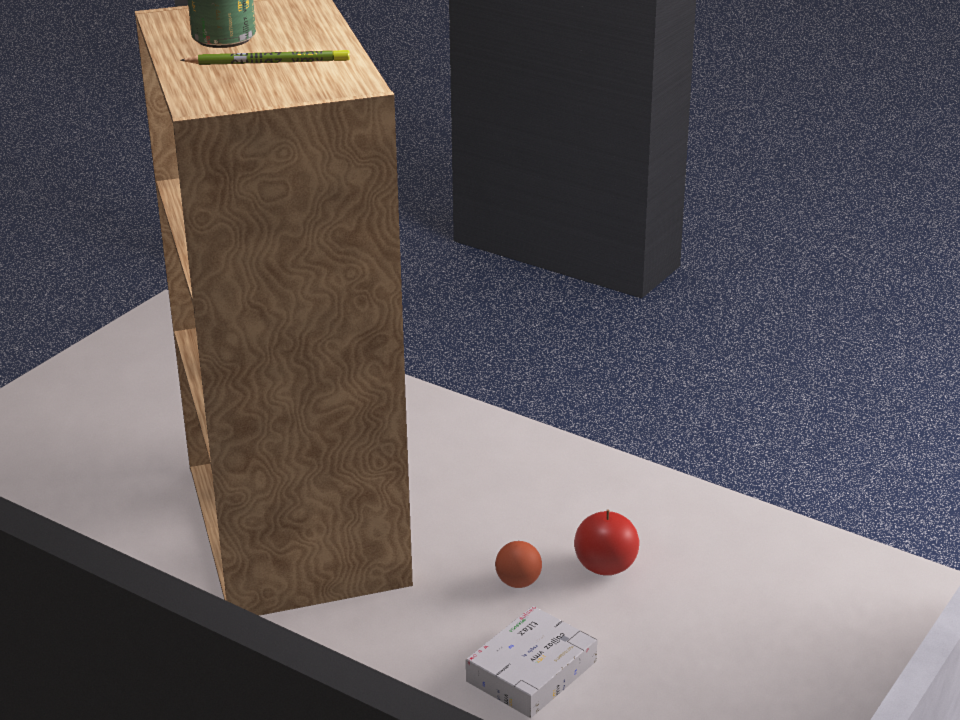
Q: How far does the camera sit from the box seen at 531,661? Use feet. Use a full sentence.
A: Measured from the camera, the box seen at 531,661 is 4.7 feet away.
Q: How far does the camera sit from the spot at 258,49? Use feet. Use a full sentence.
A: Measured from the camera, the spot at 258,49 is 4.5 feet away.
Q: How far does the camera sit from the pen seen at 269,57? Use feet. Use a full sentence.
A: Measured from the camera, the pen seen at 269,57 is 4.4 feet away.
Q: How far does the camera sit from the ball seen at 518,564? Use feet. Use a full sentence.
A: Measured from the camera, the ball seen at 518,564 is 5.0 feet away.
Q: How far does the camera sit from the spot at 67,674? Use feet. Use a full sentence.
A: Measured from the camera, the spot at 67,674 is 2.9 feet away.
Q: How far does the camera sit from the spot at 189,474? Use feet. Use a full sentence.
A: Measured from the camera, the spot at 189,474 is 5.6 feet away.
